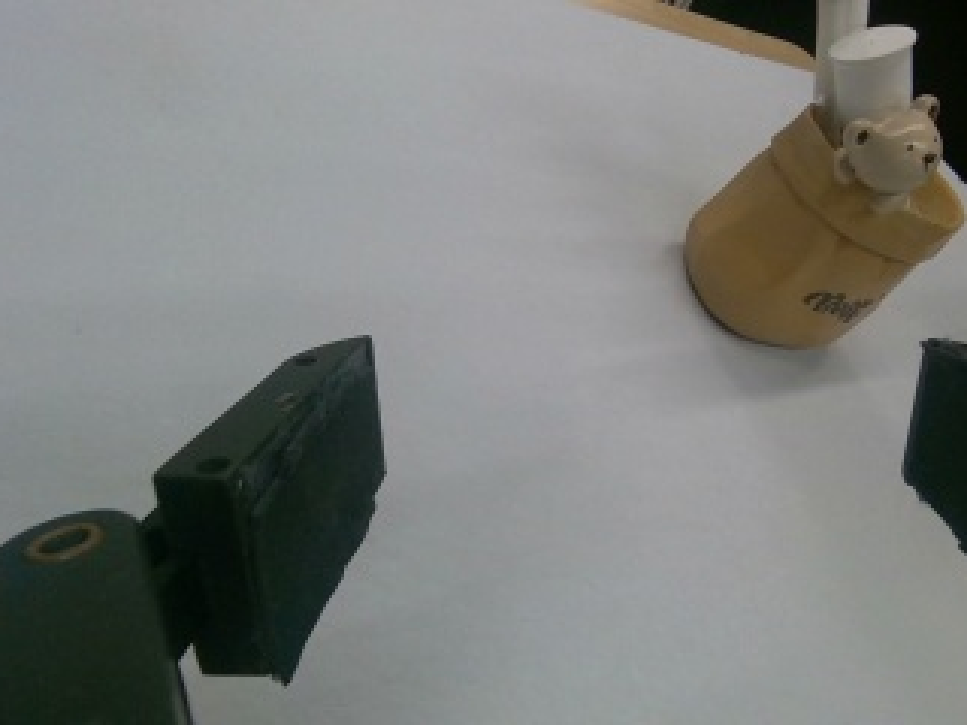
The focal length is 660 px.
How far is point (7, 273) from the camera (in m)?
0.153
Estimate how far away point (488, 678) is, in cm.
14.7
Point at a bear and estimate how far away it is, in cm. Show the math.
Location: (889, 152)
Edge pixels: (861, 183), (933, 97)
Span in the image = sqrt((933 - 861)**2 + (183 - 97)**2) = 112 px
Actual span ~ 3.6 cm
Depth = focal length * actual span / span in the image = 660 * 3.6 / 112 = 21.2 cm
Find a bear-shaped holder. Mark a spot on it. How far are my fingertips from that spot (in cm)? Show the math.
Where the fingertips would meet: at (632, 406), depth ~ 11.4 cm
Bear-shaped holder: at (796, 258), depth ~ 24.2 cm
Ahead = object depth - fingertip depth = 24.2 - 11.4 = 12.8 cm
Right of the fingertips ~ 7.1 cm
Down from the fingertips ~ -4.6 cm
Total distance = sqrt(ahead**2 + right**2 + down**2) = sqrt(12.8**2 + 7.1**2 + (-4.6)**2) = 15.3 cm
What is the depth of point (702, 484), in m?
0.213
